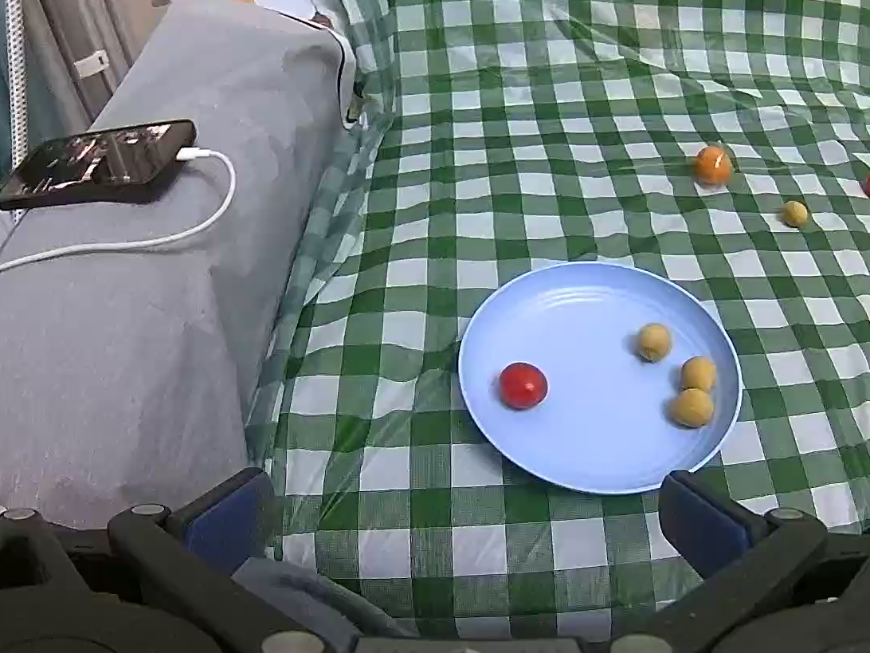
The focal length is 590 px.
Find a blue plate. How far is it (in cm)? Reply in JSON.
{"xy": [568, 309], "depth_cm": 44.2}
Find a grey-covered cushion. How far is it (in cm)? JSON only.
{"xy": [111, 343], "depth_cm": 26.8}
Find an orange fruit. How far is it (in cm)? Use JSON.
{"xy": [713, 164], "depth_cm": 52.9}
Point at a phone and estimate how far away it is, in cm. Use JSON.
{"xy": [96, 164], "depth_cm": 32.8}
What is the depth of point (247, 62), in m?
0.450
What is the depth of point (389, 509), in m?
0.352
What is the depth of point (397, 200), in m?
0.545
